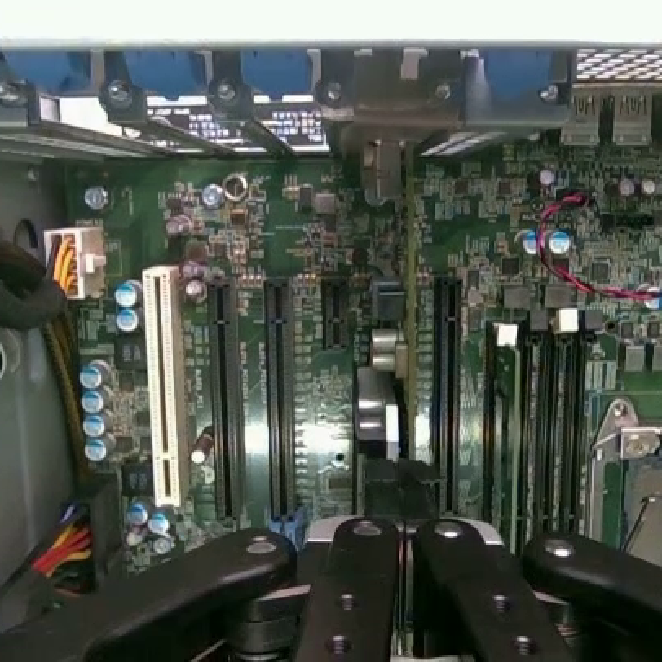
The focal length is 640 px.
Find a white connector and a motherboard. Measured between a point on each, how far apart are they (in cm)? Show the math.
White connector: at (165, 356), depth ≈ 22.4 cm
Motherboard: at (289, 328), depth ≈ 23.5 cm
Difference in the image plane ≈ 4.3 cm
Depth difference = 23.5 - 22.4 = 1.1 cm
Total distance = sqrt(difference in the image plane^2 + depth difference^2) = sqrt(4.3^2 + 1.1^2) = 4.4 cm
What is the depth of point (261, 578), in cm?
9.1
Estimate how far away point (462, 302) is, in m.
0.237
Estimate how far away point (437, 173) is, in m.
0.232
